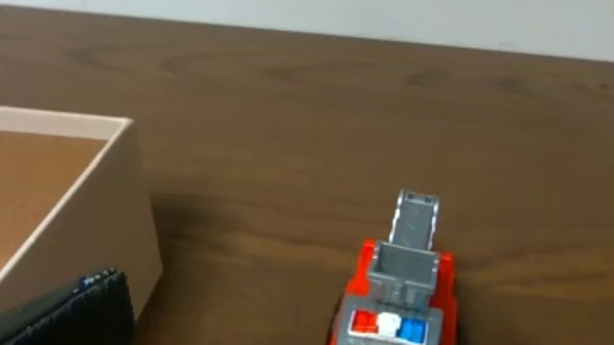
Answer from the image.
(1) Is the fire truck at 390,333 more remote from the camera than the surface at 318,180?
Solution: No
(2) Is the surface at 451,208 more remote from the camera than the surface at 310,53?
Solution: No
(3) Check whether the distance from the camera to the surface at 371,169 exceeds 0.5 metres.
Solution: No
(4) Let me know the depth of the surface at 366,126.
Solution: Approx. 0.458 metres
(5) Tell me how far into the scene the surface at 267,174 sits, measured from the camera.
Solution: Approx. 0.409 metres
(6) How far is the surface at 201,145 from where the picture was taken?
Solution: Approx. 0.439 metres
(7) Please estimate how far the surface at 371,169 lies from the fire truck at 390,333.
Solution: Approx. 0.210 metres
